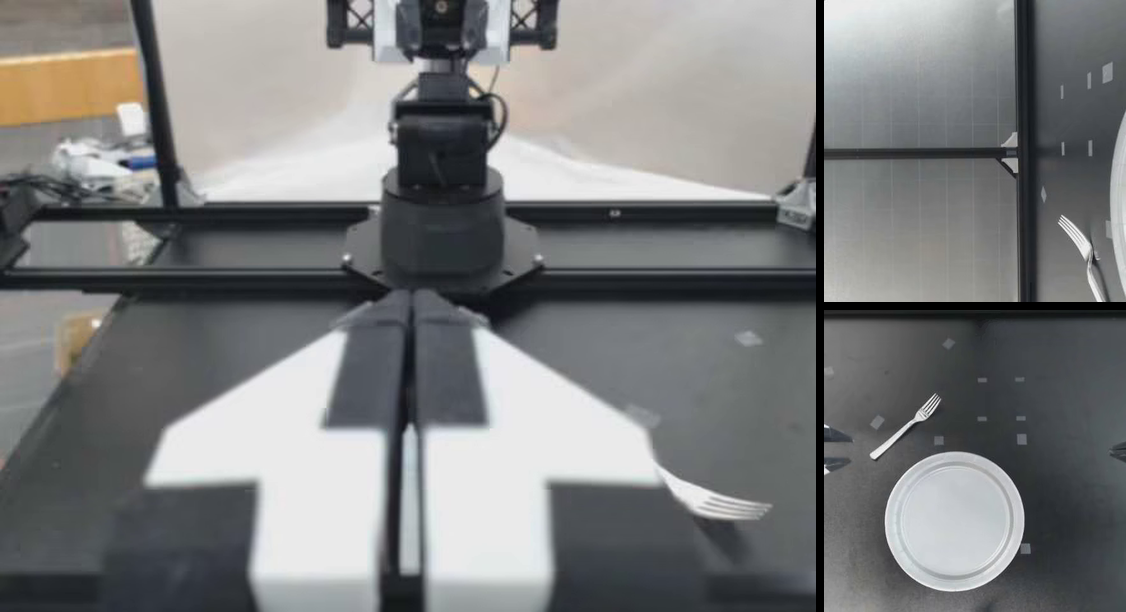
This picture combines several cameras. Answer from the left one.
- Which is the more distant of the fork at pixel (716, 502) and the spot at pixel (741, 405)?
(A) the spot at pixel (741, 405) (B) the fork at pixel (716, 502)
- A
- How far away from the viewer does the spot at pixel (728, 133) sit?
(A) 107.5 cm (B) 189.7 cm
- A
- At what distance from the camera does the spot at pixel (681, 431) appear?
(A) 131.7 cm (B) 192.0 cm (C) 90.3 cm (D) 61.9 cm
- D
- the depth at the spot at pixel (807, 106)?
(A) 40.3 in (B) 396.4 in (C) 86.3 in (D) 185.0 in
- A
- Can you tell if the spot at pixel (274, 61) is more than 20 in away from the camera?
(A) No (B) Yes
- B
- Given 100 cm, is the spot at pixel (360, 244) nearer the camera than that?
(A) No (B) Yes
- B
